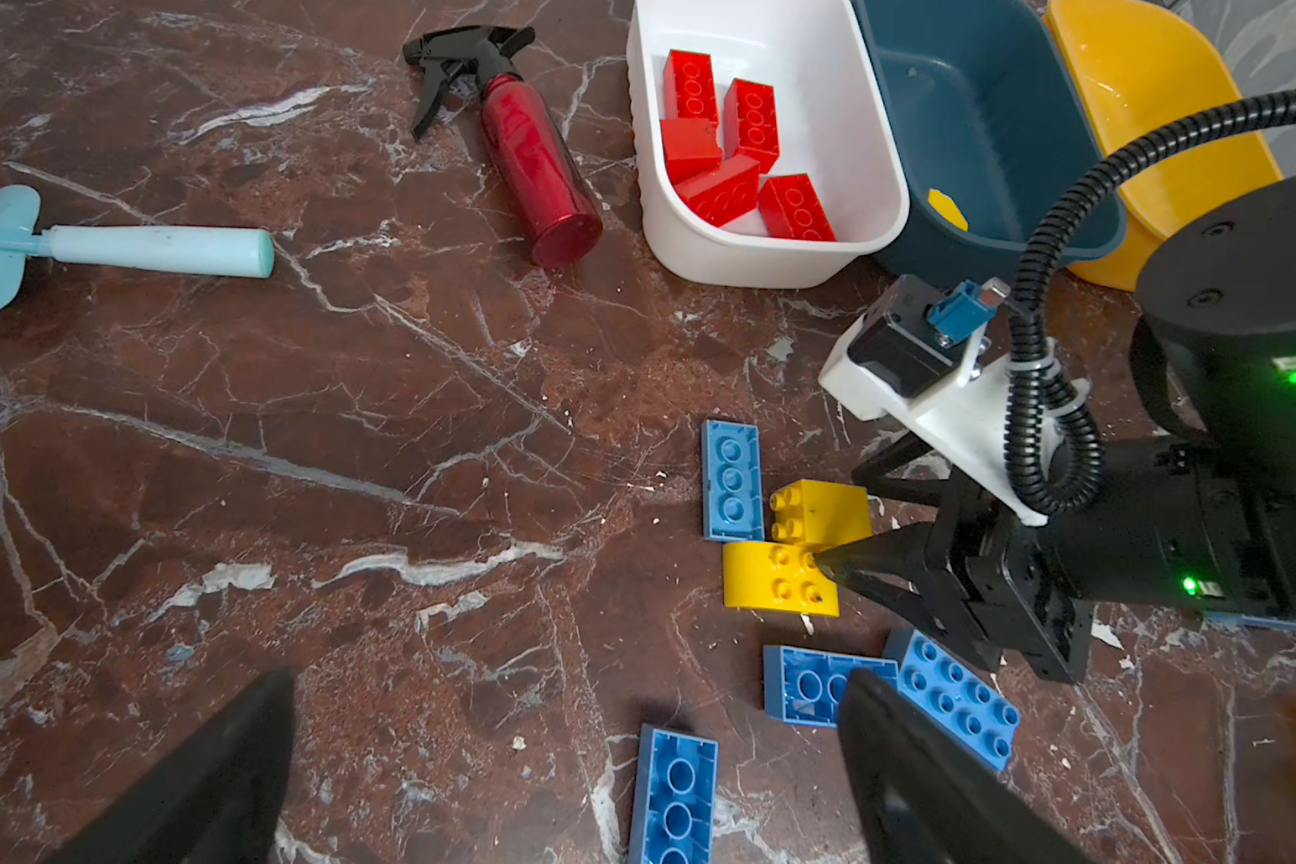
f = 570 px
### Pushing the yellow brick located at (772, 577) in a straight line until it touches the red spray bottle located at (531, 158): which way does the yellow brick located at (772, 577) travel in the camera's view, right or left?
left

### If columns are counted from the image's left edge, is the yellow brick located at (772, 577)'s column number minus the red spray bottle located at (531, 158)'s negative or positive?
positive

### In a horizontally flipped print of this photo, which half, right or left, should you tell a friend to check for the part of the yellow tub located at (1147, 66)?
left

